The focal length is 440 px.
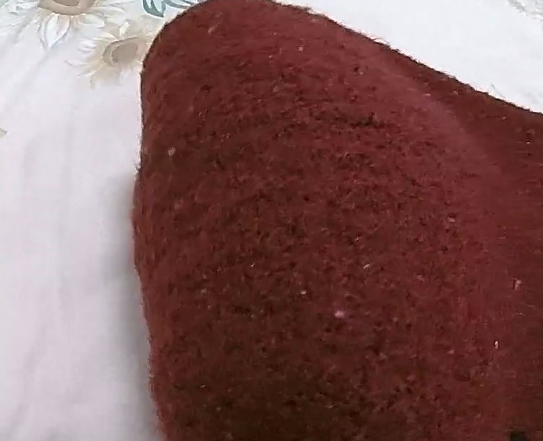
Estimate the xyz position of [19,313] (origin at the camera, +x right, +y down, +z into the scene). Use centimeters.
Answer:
(-8.8, 2.5, 13.3)

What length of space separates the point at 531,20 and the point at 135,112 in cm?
31.0

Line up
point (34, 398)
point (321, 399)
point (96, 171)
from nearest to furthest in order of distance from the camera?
point (321, 399) → point (34, 398) → point (96, 171)

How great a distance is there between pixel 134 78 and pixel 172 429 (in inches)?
6.64

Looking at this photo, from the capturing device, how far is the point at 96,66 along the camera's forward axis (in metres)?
0.199

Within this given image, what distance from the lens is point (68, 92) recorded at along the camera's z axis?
188mm

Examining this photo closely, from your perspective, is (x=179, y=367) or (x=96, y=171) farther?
(x=96, y=171)

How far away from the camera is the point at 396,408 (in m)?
0.059

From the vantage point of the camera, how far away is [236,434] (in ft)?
0.201

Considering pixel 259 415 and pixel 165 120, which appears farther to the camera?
pixel 165 120

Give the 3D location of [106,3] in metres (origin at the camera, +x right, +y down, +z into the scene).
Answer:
(-0.106, -0.135, 0.236)

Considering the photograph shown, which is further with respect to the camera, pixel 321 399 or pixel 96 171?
pixel 96 171

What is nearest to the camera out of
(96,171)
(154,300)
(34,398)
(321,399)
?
(321,399)

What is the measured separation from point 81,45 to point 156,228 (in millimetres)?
179

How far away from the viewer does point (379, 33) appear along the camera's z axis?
23.2cm

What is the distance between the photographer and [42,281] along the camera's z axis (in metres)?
0.139

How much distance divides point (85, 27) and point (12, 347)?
6.90 inches

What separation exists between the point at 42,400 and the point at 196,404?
0.085 metres

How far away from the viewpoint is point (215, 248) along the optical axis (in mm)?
77

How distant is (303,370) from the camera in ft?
0.200

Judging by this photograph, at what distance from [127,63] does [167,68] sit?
11.2 cm

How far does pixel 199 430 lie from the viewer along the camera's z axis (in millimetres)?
64

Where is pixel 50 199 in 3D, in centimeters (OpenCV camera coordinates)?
(-8.5, -1.2, 15.7)
